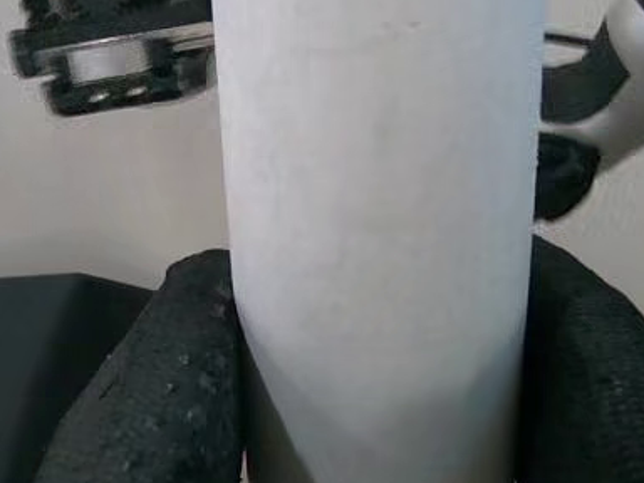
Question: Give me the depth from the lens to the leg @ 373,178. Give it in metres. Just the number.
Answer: 0.062

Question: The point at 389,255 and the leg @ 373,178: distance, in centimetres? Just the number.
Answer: 0.8

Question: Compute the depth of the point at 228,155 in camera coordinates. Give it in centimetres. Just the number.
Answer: 7.1

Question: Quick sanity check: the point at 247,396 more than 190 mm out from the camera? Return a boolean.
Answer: false

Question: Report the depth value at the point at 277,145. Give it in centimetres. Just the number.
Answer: 6.5

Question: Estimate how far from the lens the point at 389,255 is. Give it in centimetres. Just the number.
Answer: 6.5

